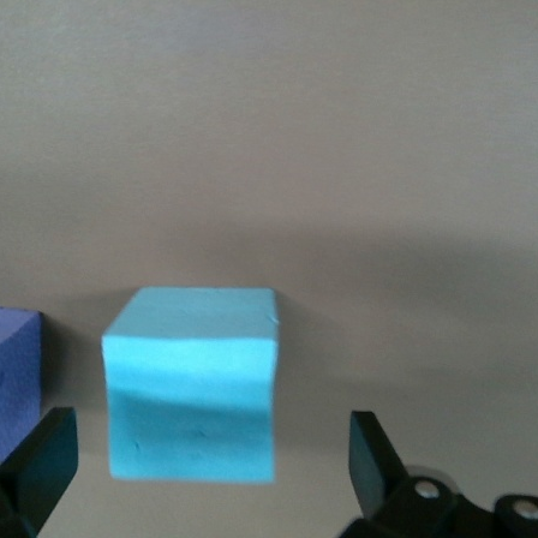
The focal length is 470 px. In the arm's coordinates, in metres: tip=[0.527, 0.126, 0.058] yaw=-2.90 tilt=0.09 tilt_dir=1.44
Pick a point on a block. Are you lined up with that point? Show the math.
Block: at (191, 381)
Where the gripper would land: (218, 414)
Gap right in the picture ≈ -0.009 m
Gap up in the picture ≈ 0.014 m
Picture right, in the arm's axes = (cos(yaw), sin(yaw)) = (cos(-2.90), sin(-2.90)) = (-0.971, -0.239)
Picture up, in the arm's axes = (-sin(yaw), cos(yaw)) = (0.239, -0.971)
Move = gap right × picture right + gap up × picture up = -0.009 × (-0.971, -0.239) + 0.014 × (0.239, -0.971) = (0.012, -0.011) m
Target = tip + move = (0.527, 0.126) + (0.012, -0.011) = (0.539, 0.115) m
Distance to move = √(0.012² + (-0.011)²) = 0.016 m
Lined up (within 0.02 m)? 0.016 < 0.02, so yes
